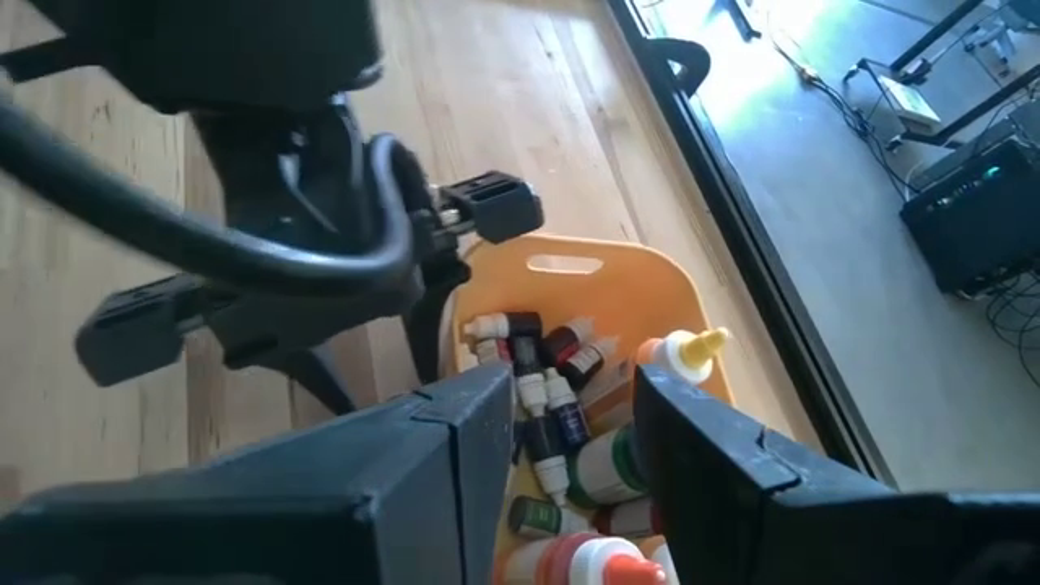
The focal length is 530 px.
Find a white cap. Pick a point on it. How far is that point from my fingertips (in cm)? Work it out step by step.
Where the fingertips would meet: pixel (579, 383), depth: about 10.9 cm
White cap: pixel (550, 468), depth: about 27.7 cm
Ahead = object depth - fingertip depth = 27.7 - 10.9 = 16.8 cm
Right of the fingertips: about 0.1 cm
Down from the fingertips: about 7.3 cm
Total distance = sqrt(ahead^2 + right^2 + down^2) = sqrt(16.8^2 + 0.1^2 + 7.3^2) = 18.3 cm
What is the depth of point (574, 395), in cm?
30.5
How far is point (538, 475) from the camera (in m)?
0.28
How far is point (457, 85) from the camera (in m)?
0.42
